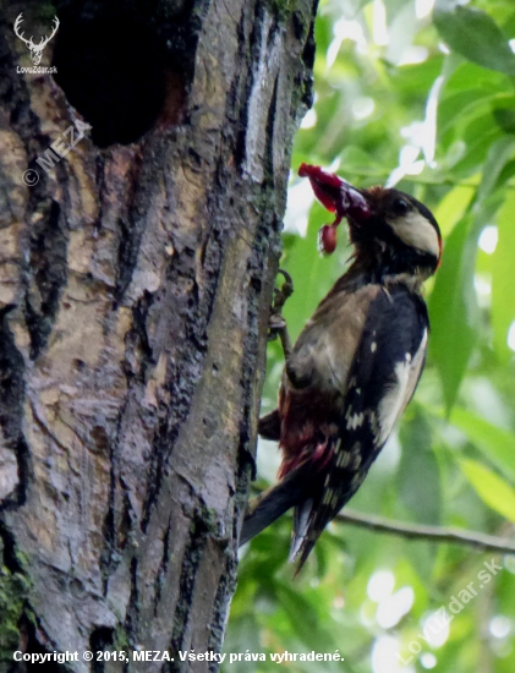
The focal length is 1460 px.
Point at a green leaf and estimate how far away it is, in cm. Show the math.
Pixel: (454, 308)
Endpoints: (449, 409), (466, 215)
Size in the image = √((466 - 449)² + (409 - 215)²) = 195 px
True size ≈ 8.3 cm
Depth = focal length × true size / size in the image = 1460 × 8.3 / 195 = 62.1 cm
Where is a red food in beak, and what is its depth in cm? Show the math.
Pixel: (334, 202)
Endpoints: (319, 167), (335, 246)
Size in the image = √((335 - 319)² + (246 - 167)²) = 81 px
True size ≈ 3.7 cm
Depth = focal length × true size / size in the image = 1460 × 3.7 / 81 = 66.7 cm
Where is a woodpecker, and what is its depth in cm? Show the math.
Pixel: (350, 359)
Endpoints: (299, 568), (398, 193)
Size in the image = √((398 - 299)² + (568 - 193)²) = 388 px
True size ≈ 18.6 cm
Depth = focal length × true size / size in the image = 1460 × 18.6 / 388 = 70.0 cm
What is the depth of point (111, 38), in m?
0.513
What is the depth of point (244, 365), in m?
0.481
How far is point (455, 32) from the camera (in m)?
0.561
